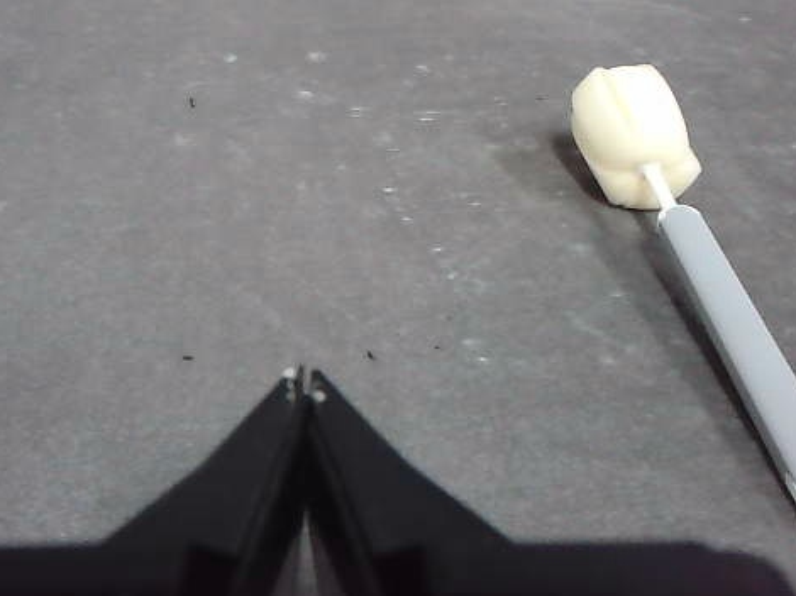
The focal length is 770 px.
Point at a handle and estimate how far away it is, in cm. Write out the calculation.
Pixel: (790, 425)
Edges: (736, 382), (782, 358)
Apparent size = √((782 − 736)² + (382 − 358)²) = 52 px
Real size ≈ 1.9 cm
Depth = focal length × real size / apparent size = 770 × 1.9 / 52 = 28.1 cm
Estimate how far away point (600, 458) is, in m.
0.27
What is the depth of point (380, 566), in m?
0.07
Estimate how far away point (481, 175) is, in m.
0.44
